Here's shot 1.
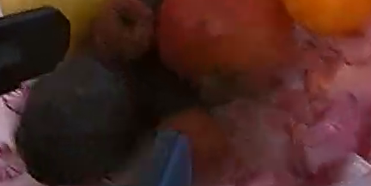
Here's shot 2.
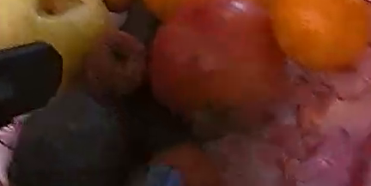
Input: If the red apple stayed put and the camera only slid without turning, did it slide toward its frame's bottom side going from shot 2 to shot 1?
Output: yes
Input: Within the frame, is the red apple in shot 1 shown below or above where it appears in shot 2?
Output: above
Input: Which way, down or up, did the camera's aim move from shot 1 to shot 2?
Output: up
